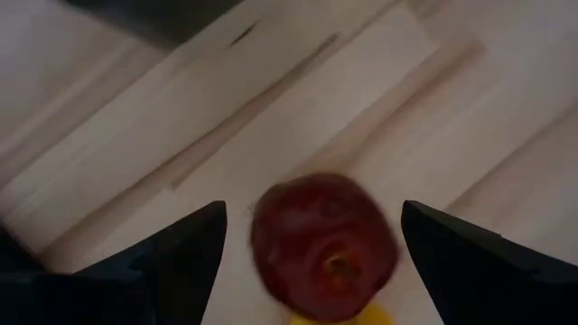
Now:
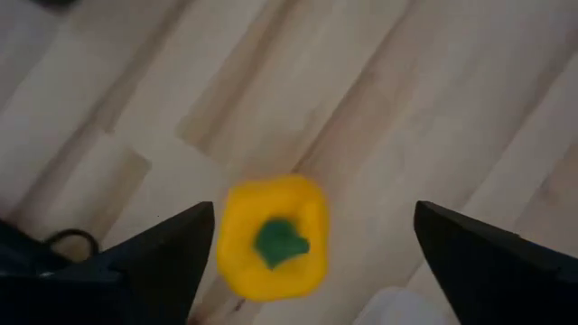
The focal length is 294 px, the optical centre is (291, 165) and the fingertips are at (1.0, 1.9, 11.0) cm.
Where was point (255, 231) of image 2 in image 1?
out of view
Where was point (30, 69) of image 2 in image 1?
[113, 100]
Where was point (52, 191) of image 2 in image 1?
[95, 237]
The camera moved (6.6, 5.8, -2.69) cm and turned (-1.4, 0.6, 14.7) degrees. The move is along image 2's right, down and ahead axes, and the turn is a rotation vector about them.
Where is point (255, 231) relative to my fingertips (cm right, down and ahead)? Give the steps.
Match in image 1: out of view, so can't triangulate
Depth ≈ 16.6 cm
Right of the camera = (x - centre x) * depth / focal length = (255 - 291) * 16.6 / 294 = -2.0 cm
Down from the camera = (y - centre y) * depth / focal length = (231 - 165) * 16.6 / 294 = 3.7 cm
From the fingertips = (right, down, depth) - fingertips = (-2.0, 3.7, 16.6) - (1.0, 1.9, 11.0) = (-3.0, 1.8, 5.6) cm
Would the fingertips close on that exact spot? no
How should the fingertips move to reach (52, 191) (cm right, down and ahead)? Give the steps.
Match in image 1: (95, 237)
Lens distortion: small
With the camera's turn undone = (95, 237) rotated by (1.4, -0.6, -14.7) degrees = (116, 278)
Disparity in y = 278 - 191 = 87 px
Pixels from centre = 278 - 165 = 113 px
Depth = (focal length * move down - pixels from centre * move ahead) / disparity = (294 * 5.8 - 113 * (-2.69)) / 87 = (1705.2 - (-303.97)) / 87 = 2009.17 / 87 = 23.1 cm
Right of the camera ≈ -19.0 cm
Down from the camera ≈ 2.1 cm
From the fingertips = (right, down, depth) - fingertips = (-19.0, 2.1, 23.1) - (1.0, 1.9, 11.0) = (-20.0, 0.2, 12.1) cm
Would the fingertips close on that exact spot? no
